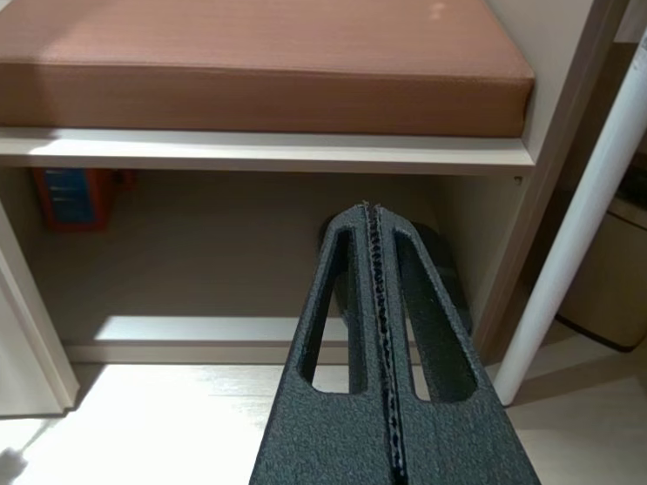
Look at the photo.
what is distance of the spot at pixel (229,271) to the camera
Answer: About 101.4 cm from the camera.
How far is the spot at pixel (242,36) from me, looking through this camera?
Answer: Its depth is about 70.1 cm.
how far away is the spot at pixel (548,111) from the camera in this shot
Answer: The spot at pixel (548,111) sits about 65.9 cm away.
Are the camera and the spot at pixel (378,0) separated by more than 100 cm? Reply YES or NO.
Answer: NO
